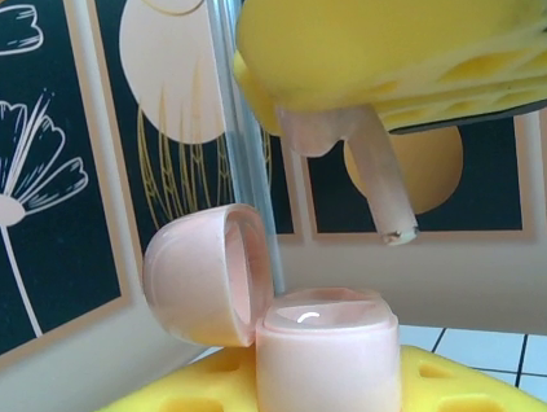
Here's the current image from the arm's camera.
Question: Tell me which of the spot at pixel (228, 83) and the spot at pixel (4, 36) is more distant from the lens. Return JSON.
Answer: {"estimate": "spot at pixel (228, 83)"}

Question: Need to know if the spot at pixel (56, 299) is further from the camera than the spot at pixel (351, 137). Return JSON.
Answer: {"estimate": true}

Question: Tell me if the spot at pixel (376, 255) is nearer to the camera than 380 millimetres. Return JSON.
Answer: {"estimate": false}

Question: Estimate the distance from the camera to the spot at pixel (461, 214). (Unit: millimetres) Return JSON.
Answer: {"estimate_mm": 690}

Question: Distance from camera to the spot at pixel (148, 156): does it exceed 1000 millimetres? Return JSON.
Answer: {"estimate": false}

